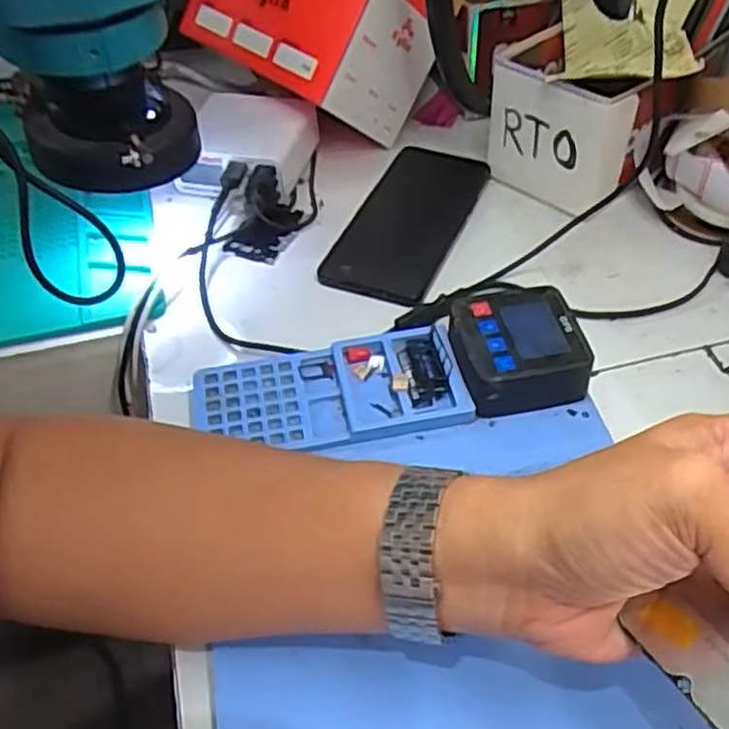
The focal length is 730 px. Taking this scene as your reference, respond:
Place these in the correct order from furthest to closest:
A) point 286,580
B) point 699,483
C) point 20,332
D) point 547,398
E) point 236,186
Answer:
1. point 236,186
2. point 20,332
3. point 547,398
4. point 286,580
5. point 699,483

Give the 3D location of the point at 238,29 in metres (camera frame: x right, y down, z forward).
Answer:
(-0.093, -0.253, 0.585)

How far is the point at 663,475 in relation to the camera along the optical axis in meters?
0.213

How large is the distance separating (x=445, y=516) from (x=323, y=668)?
0.352 feet

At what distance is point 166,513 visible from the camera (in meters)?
0.295

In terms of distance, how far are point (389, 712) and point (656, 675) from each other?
0.383 ft

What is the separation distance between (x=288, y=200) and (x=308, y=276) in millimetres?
89

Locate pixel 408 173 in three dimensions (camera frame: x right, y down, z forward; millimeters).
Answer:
(36, -148, 584)

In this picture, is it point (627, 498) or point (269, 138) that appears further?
point (269, 138)

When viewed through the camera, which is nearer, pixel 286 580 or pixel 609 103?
pixel 286 580

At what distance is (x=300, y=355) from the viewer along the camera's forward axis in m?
0.434

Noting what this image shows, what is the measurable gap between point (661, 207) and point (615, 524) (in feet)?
1.241

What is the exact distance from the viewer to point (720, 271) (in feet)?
1.598

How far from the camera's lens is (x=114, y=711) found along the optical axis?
1044mm

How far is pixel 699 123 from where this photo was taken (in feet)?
1.602

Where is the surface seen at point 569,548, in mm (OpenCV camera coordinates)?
(65, 58, 222)

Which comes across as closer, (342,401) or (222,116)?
(342,401)

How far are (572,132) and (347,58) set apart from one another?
0.540 feet

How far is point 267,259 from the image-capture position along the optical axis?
52.0 cm

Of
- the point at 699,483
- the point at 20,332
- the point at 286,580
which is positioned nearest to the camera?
the point at 699,483

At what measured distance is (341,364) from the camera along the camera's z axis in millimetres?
430

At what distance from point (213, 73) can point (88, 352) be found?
33.0cm

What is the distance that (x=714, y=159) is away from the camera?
1.653ft
